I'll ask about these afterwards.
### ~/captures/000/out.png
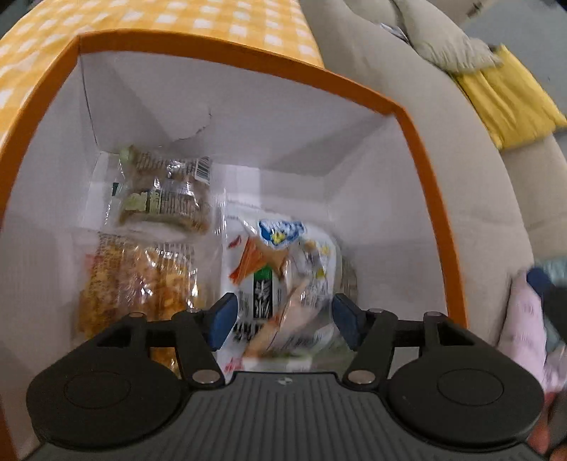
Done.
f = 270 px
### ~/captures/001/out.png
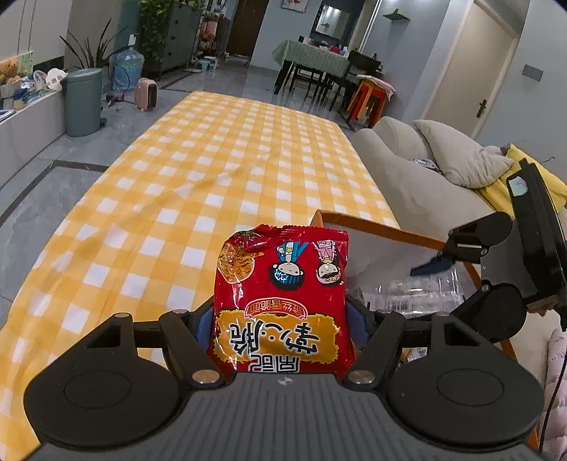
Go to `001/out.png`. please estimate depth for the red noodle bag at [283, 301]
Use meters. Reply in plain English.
0.125 metres or so.
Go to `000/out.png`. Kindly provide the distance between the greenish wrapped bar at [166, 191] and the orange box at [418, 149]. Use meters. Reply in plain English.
Straight line: 0.171 metres.
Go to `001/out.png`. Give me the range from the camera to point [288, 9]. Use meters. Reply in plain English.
3.465 metres or so.
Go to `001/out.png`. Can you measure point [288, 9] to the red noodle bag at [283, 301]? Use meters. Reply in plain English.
5.326 metres or so.
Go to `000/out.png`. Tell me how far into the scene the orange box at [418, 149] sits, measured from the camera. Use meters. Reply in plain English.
Around 0.149 metres.
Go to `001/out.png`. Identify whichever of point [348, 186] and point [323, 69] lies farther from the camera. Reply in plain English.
Point [323, 69] is deeper.
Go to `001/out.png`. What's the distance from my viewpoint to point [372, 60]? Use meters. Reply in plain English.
2.537 metres.
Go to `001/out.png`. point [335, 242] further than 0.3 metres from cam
no
